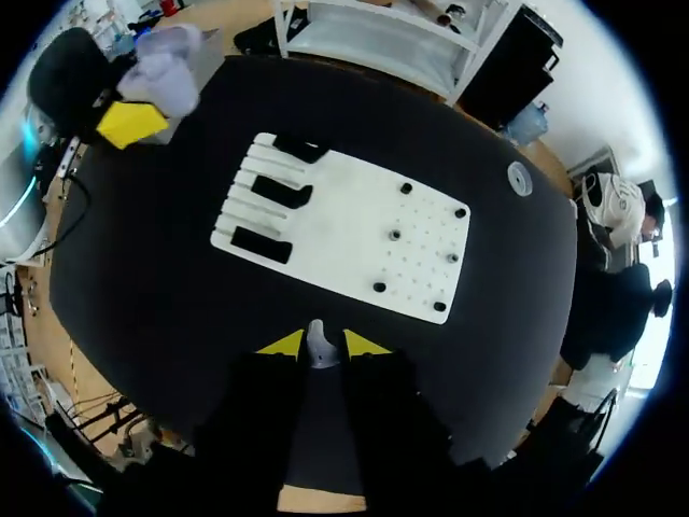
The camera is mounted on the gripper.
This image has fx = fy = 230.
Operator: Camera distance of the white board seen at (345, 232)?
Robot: 0.250 m
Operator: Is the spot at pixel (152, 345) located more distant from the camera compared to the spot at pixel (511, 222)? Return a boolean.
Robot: false
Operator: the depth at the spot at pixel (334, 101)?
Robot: 0.279 m
